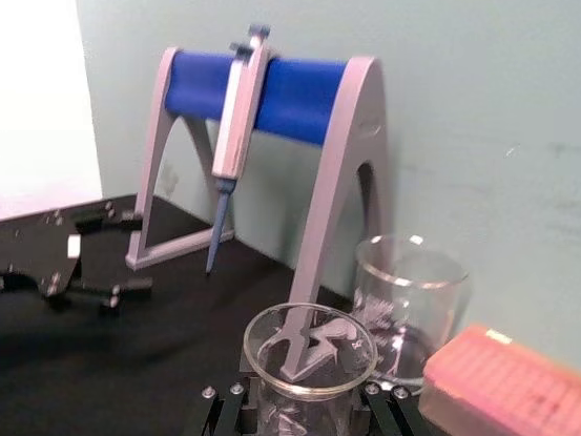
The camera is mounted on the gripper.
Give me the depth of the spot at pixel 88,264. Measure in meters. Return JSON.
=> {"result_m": 0.543}
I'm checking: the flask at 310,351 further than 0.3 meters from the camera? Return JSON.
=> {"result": false}
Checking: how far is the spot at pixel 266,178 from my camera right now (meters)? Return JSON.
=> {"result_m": 0.570}
